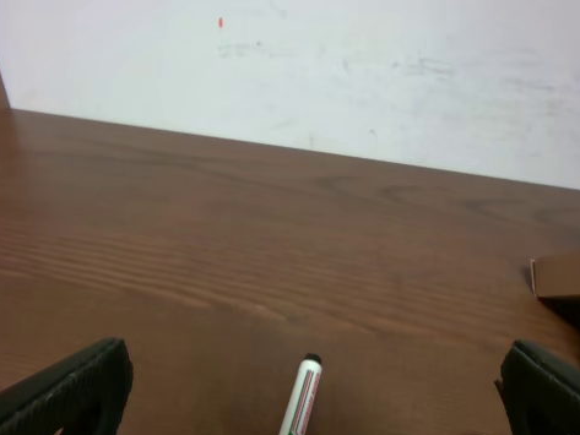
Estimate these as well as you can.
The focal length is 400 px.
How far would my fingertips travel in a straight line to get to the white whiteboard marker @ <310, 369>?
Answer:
18.7 cm
